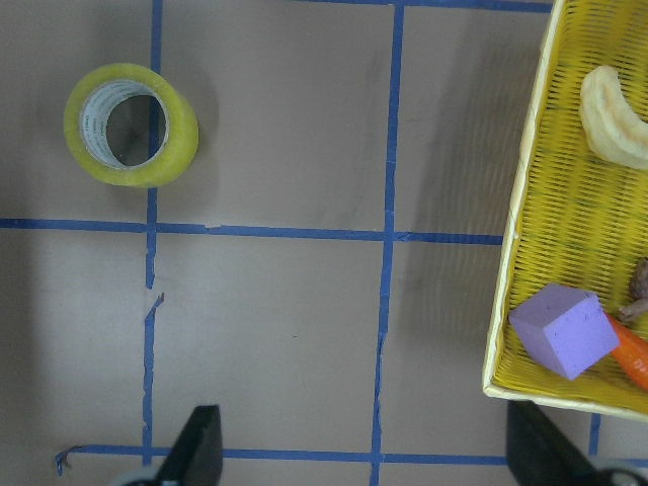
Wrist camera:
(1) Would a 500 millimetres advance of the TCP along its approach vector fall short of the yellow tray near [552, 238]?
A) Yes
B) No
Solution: B) No
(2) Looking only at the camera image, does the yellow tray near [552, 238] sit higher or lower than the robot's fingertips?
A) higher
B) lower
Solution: A) higher
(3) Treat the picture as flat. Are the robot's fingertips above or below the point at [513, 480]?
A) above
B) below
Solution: A) above
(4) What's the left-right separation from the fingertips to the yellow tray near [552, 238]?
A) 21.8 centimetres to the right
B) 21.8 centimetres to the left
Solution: A) 21.8 centimetres to the right
